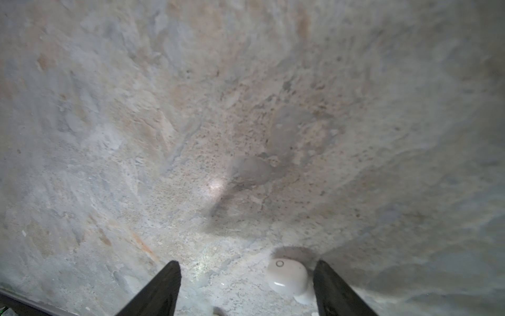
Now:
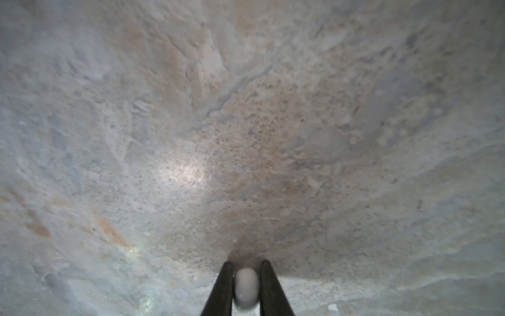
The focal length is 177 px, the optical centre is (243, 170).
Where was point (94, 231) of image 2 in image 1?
[131, 241]
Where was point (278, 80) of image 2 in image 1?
[208, 131]
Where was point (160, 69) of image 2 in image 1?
[143, 138]
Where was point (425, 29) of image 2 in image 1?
[293, 77]
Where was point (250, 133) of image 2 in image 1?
[201, 168]
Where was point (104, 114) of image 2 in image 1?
[123, 168]
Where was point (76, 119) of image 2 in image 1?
[111, 172]
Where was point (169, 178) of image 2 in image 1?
[163, 204]
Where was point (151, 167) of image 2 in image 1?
[152, 197]
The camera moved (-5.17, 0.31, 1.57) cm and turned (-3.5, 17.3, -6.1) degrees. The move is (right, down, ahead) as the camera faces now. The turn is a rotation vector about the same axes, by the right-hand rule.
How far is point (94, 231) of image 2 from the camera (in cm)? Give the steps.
Match in image 1: (131, 241)
Lens distortion: small, but non-square pixels can throw off triangulation
Depth ≈ 9.3 cm
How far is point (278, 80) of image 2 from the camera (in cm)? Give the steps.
Match in image 1: (208, 131)
Lens distortion: small, but non-square pixels can throw off triangulation
Depth ≈ 6.0 cm
